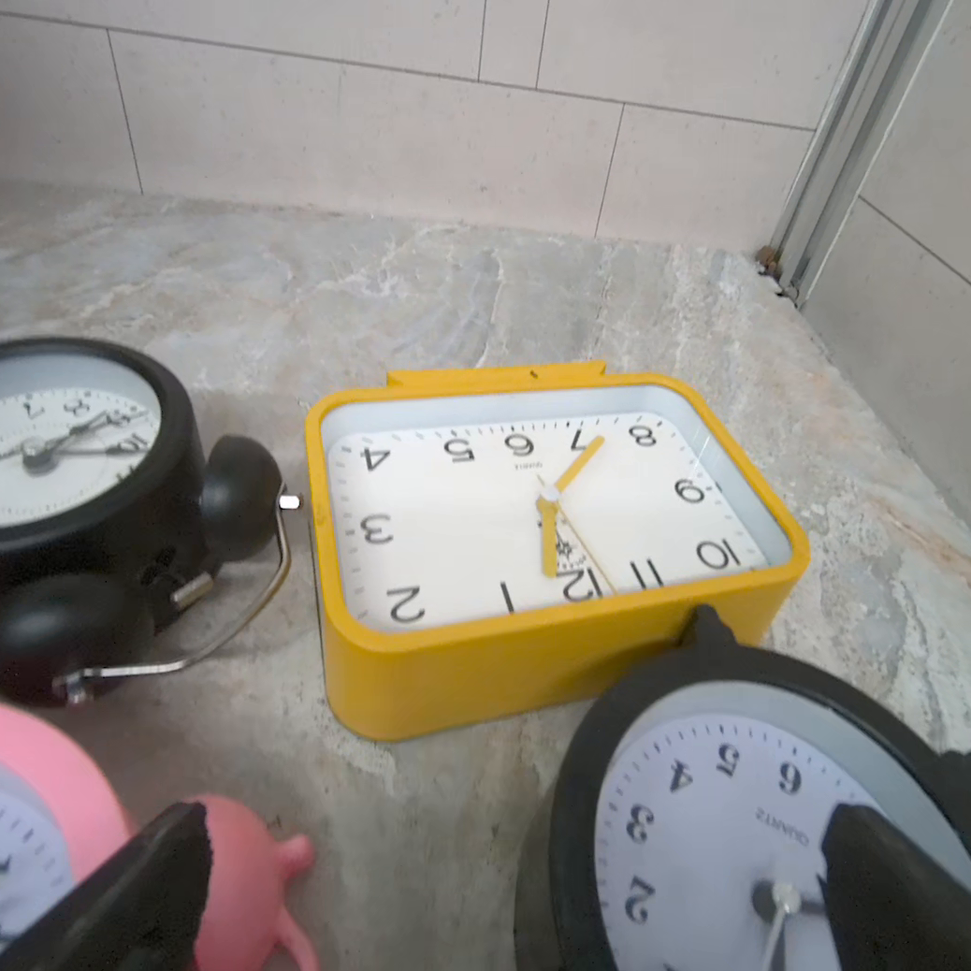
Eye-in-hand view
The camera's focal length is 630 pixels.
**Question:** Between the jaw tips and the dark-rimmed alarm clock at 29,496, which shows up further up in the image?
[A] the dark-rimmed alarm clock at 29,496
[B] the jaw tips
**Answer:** [A] the dark-rimmed alarm clock at 29,496

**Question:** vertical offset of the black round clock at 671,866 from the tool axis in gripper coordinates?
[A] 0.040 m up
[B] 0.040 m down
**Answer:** [B] 0.040 m down

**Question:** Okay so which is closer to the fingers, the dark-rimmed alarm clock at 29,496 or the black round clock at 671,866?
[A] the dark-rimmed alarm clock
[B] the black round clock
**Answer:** [B] the black round clock

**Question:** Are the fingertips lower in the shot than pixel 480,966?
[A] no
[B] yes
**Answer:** [A] no

